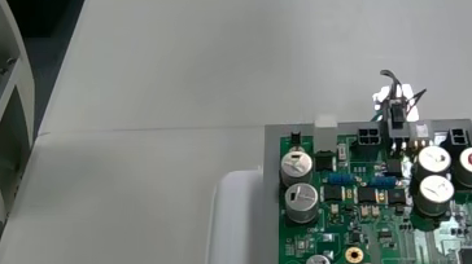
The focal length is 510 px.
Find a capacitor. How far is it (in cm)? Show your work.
Pixel: (300, 201)
Edges: (302, 183), (302, 223)
Apparent size = 223 − 183 = 40 px
Actual size ≈ 2.2 cm
Distance from the camera = focal length × actual size / apparent size = 510 × 2.2 / 40 = 28.1 cm
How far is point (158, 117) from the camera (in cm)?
52.7
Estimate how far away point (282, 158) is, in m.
0.307
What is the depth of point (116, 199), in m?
0.475
